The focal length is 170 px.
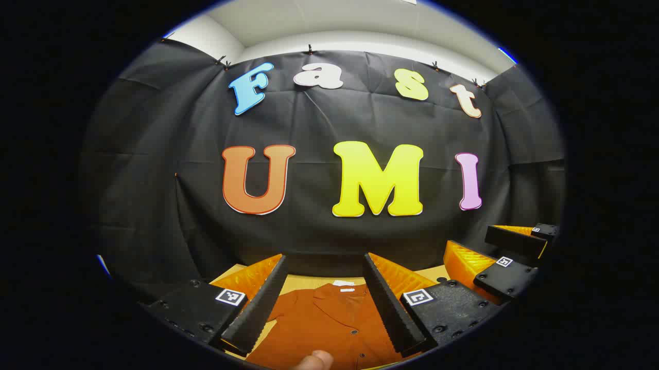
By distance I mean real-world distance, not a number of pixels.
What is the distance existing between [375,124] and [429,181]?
12.73 inches

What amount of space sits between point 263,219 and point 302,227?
15.0 centimetres

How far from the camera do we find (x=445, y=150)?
55.9cm

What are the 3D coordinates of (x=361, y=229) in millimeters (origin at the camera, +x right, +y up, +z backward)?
(111, -160, -550)

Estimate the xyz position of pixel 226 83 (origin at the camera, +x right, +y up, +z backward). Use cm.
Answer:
(-53.8, 63.0, -55.6)

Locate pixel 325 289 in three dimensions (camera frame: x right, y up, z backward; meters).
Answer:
(-0.016, -0.436, -0.526)

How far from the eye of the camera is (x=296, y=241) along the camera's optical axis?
0.564m

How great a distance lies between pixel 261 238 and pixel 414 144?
0.714 metres

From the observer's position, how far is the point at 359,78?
58.7cm

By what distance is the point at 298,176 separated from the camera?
56.7 cm

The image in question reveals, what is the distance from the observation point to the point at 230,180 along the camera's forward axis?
56.2 centimetres

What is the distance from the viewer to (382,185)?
1.782 feet

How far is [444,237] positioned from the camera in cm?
56.8

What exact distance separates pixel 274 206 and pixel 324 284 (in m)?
0.411

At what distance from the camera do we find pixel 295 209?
1.841 feet

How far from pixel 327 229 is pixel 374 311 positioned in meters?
0.366

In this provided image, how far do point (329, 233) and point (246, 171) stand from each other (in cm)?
40.0

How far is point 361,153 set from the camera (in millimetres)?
551
